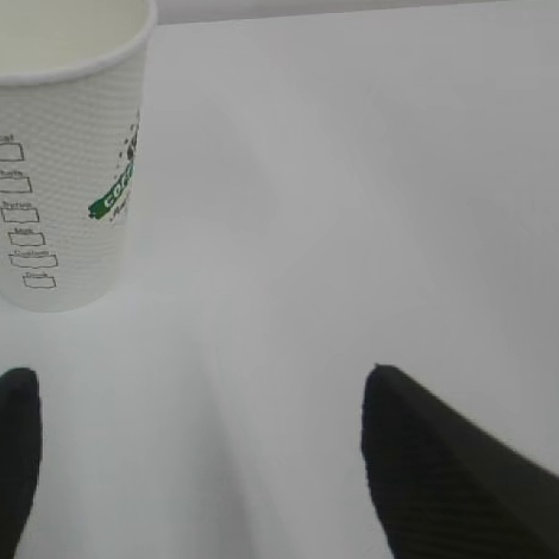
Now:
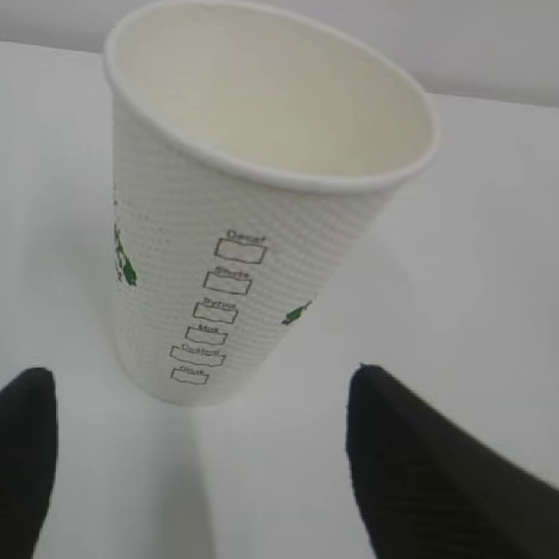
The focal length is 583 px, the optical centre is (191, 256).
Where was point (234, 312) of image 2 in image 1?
[34, 210]
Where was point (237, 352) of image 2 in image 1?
[63, 250]
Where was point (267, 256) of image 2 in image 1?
[25, 152]
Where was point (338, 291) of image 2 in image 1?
[201, 200]
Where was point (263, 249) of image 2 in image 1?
[18, 146]
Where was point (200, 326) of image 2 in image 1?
[16, 230]
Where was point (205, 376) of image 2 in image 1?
[51, 278]
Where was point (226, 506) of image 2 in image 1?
[85, 380]
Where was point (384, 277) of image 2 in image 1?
[246, 181]
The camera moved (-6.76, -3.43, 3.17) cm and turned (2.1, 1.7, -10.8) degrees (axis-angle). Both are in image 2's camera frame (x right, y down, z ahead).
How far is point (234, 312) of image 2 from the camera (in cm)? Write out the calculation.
In image 1: (34, 210)
Lens distortion: small
Without the rotation = (34, 210) rotated by (-2.1, -1.7, 10.8) degrees = (25, 201)
Disparity in x = 25 - 234 = -209 px
Pixels from centre = 25 - 191 = -166 px
Depth = (focal length * move right - pixels from centre * move ahead) / disparity = (583 * (-6.76) - (-166) * 3.17) / (-209) = (-3941.08 - (-526.22)) / (-209) = -3414.86 / (-209) = 16.3 cm
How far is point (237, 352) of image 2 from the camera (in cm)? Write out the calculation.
In image 1: (63, 250)
Lens distortion: small
Without the rotation = (63, 250) rotated by (-2.1, -1.7, 10.8) degrees = (46, 246)
Disparity in x = 46 - 237 = -191 px
Pixels from centre = 46 - 191 = -145 px
Depth = (focal length * move right - pixels from centre * move ahead) / disparity = (583 * (-6.76) - (-145) * 3.17) / (-191) = (-3941.08 - (-459.65)) / (-191) = -3481.43 / (-191) = 18.2 cm
